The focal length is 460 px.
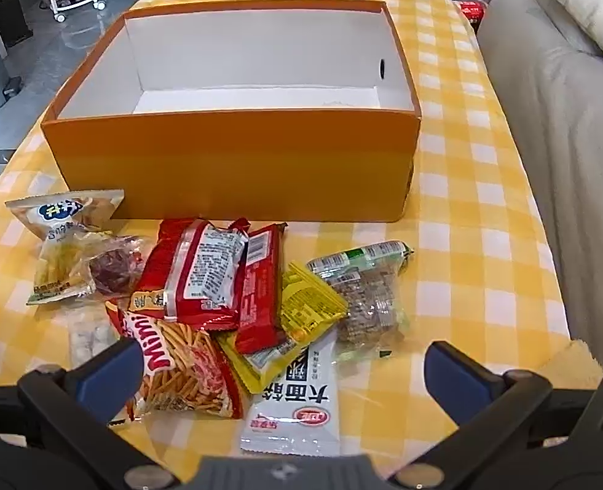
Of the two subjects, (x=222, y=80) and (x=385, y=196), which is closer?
(x=385, y=196)

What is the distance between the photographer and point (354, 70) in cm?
50.1

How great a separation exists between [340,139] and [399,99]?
9.9 centimetres

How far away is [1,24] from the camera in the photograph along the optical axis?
4.859ft

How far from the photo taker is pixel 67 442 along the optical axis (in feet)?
0.21

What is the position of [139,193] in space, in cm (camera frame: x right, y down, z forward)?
(-13.7, -4.3, 37.2)

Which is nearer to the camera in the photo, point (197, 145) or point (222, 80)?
point (197, 145)

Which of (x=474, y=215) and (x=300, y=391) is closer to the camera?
(x=300, y=391)

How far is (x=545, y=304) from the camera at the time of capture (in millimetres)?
341

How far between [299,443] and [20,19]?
6.766 feet

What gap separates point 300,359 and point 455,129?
31.1 centimetres

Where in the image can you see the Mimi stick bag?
[182, 369]

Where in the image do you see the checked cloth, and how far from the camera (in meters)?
[477, 214], 0.395 meters

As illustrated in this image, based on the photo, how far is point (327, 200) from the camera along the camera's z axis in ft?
1.23

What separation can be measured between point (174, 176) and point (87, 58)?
0.16 metres

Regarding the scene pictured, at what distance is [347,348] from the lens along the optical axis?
305mm

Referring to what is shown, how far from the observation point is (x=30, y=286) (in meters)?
0.35

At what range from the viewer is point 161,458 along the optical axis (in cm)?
27.3

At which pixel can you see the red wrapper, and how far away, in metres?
(258, 288), 0.313 metres

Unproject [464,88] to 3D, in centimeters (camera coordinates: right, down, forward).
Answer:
(20.4, -19.4, 52.6)

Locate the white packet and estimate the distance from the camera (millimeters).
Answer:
(292, 411), 284 millimeters
